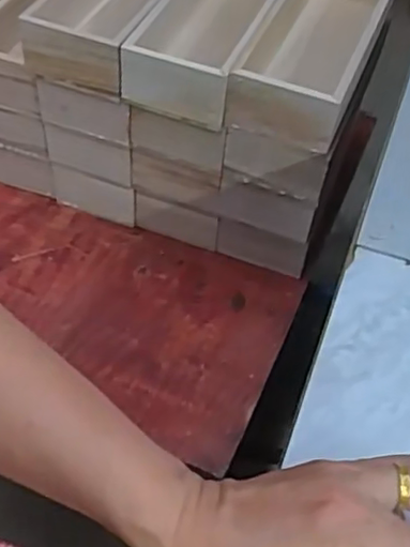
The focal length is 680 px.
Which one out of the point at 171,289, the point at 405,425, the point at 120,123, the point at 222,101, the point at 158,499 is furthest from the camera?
the point at 171,289

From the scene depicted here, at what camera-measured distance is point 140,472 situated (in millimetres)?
323

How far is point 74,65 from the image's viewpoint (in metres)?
0.641

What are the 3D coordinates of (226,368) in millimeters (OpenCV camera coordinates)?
(22, 96, 696)

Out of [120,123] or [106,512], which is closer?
[106,512]

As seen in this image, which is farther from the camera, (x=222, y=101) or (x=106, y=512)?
(x=222, y=101)

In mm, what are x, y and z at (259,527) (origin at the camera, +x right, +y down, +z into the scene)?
(24, 111, 304)

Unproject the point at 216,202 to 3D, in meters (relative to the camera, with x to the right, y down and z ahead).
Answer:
(0.013, -0.076, 0.725)

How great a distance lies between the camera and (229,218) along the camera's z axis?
741 mm

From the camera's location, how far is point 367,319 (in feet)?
1.468

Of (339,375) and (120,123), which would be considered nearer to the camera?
(339,375)

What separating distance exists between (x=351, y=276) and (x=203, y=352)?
0.268 m

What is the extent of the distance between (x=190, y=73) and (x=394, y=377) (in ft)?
1.057

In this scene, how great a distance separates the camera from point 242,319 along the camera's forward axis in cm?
73.6

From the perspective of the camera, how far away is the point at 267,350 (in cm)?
71.0

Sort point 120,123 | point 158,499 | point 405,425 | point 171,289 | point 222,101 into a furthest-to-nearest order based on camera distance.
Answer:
point 171,289 > point 120,123 > point 222,101 > point 405,425 > point 158,499

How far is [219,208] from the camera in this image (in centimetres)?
73.1

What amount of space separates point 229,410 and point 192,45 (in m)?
0.403

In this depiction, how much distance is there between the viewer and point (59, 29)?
24.30 inches

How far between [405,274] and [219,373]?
10.60 inches

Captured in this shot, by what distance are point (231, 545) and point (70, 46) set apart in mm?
480

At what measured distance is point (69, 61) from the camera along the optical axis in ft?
2.097

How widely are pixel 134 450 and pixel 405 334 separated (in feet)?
0.669
